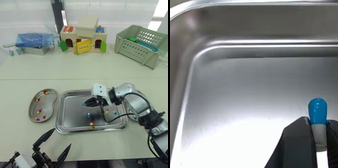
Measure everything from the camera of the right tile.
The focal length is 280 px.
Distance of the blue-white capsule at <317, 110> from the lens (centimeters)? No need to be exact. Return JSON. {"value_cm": 11}
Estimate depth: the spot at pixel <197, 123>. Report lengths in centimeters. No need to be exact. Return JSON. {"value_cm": 18}
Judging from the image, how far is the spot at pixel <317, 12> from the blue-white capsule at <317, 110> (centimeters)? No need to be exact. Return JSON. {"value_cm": 11}
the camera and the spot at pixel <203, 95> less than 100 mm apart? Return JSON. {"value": false}
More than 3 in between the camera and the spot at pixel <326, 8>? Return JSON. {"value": true}
